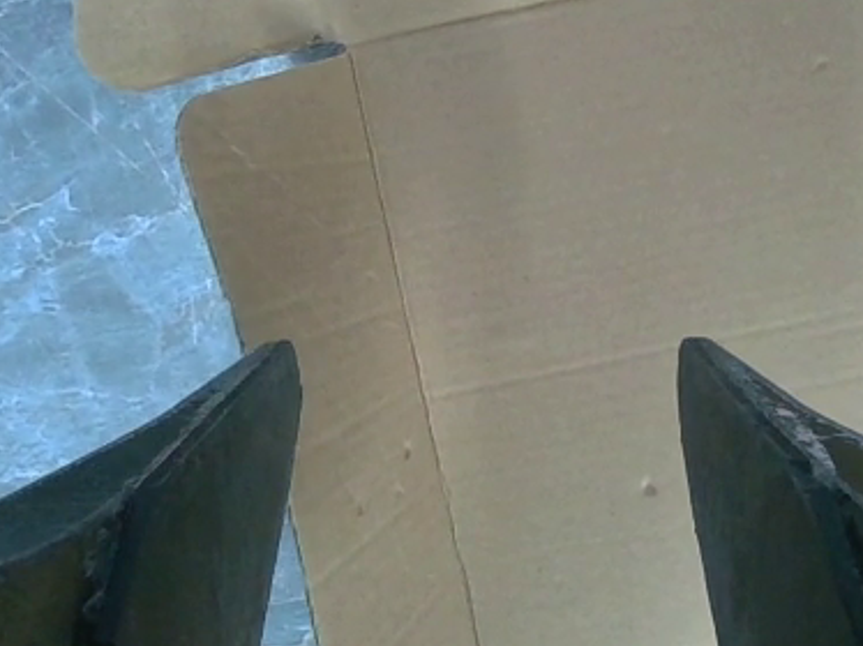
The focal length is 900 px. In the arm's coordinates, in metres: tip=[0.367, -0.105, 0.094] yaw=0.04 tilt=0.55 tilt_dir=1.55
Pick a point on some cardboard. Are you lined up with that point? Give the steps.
Cardboard: at (776, 21)
Spot straight below the gripper: (467, 218)
Error right in the image ≈ 0.073 m
Error up in the image ≈ 0.046 m
Image right, in the arm's axes = (cos(yaw), sin(yaw)) = (cos(0.04), sin(0.04)) = (0.999, 0.040)
Image up, in the arm's axes = (-sin(yaw), cos(yaw)) = (-0.040, 0.999)
Move = error right × image right + error up × image up = 0.073 × (0.999, 0.040) + 0.046 × (-0.040, 0.999) = (0.071, 0.049) m
New position = tip + move = (0.367, -0.105) + (0.071, 0.049) = (0.438, -0.056) m
Length of the move = √(0.071² + 0.049²) = 0.086 m
Lined up (within 0.02 m)? 0.086 ≥ 0.02, so no
